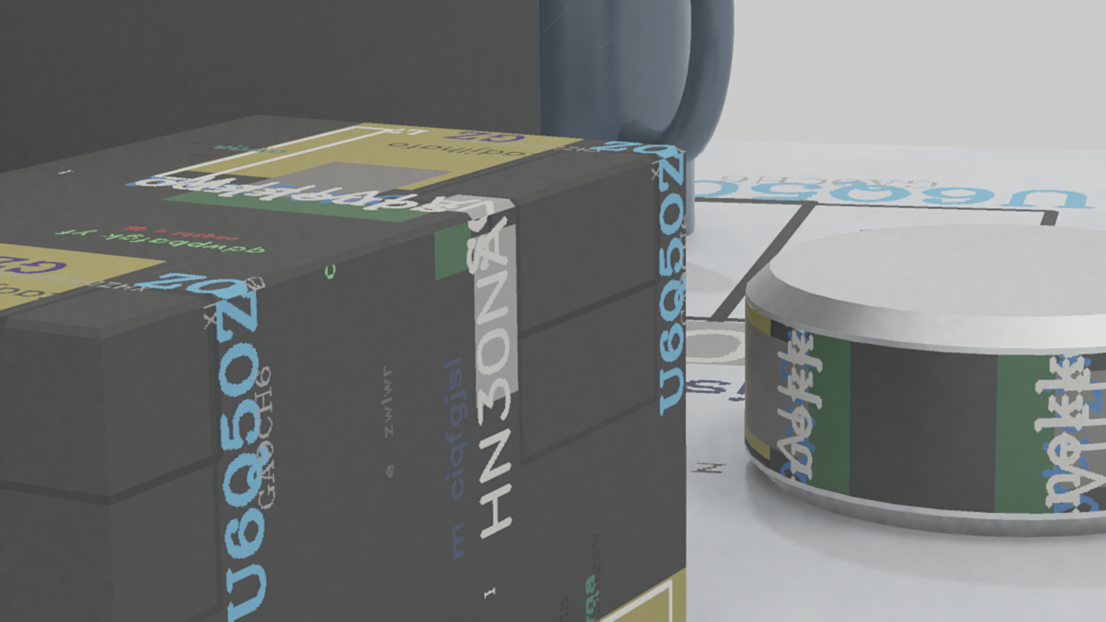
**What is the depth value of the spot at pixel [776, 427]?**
Approximately 17.7 inches.

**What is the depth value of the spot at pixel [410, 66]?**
Approximately 21.7 inches.

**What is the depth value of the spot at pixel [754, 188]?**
Approximately 29.1 inches.

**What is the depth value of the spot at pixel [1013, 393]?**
Approximately 16.6 inches.

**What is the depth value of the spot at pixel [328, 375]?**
Approximately 11.4 inches.

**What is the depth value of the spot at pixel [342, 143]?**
Approximately 14.2 inches.

